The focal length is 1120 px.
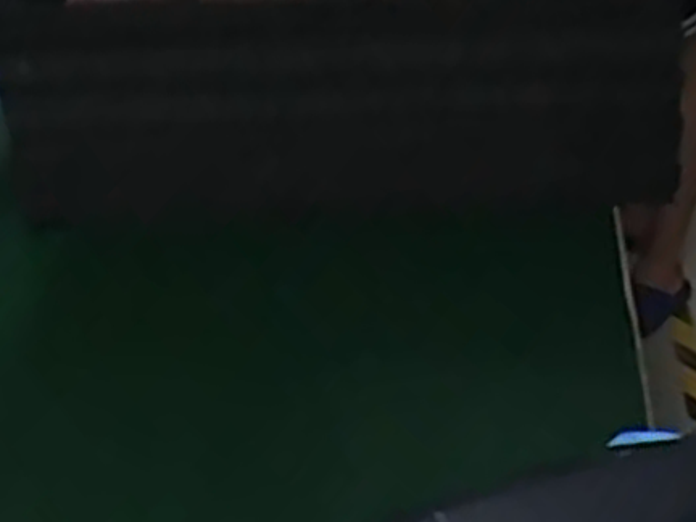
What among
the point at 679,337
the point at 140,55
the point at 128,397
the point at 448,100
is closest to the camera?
the point at 448,100

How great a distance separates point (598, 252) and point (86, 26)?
379 millimetres

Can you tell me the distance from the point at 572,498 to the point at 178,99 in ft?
1.999

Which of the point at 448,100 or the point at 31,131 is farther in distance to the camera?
the point at 31,131

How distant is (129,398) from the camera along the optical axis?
0.860m

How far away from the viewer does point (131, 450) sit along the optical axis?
875mm

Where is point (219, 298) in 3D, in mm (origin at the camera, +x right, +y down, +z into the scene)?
(-92, 27, 799)

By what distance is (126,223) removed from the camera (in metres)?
0.803

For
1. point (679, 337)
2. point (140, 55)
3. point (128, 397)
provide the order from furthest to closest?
point (679, 337) > point (128, 397) > point (140, 55)

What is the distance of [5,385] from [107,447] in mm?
97

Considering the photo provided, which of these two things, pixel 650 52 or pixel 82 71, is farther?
pixel 650 52

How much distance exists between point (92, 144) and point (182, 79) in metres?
0.089

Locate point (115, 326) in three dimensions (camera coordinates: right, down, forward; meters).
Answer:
(-0.177, 0.050, 0.841)

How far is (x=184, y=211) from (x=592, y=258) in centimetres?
27.9

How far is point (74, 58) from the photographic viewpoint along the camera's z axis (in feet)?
2.530

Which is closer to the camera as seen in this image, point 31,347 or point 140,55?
point 140,55

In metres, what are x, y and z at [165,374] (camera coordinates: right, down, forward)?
(-0.139, 0.086, 0.844)

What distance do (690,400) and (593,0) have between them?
3.592ft

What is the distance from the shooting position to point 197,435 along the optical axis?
2.801 feet

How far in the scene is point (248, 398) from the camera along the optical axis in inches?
32.48

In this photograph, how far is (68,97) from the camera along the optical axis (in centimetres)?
78.1

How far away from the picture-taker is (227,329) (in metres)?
0.809

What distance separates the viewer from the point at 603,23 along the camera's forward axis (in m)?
0.893
